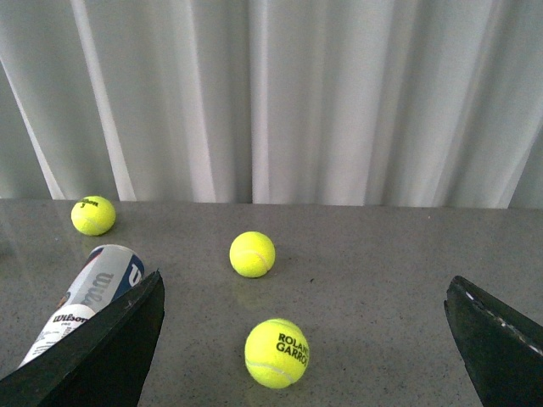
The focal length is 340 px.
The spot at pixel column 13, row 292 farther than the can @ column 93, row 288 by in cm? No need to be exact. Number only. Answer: 9
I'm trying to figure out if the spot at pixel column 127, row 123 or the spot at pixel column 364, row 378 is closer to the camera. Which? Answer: spot at pixel column 364, row 378
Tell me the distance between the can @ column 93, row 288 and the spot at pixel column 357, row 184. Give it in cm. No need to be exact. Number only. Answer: 50
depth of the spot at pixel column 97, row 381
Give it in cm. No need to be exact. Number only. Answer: 7
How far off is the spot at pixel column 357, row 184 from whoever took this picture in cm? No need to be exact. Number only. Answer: 68
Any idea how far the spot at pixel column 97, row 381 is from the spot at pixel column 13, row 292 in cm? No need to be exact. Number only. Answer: 53
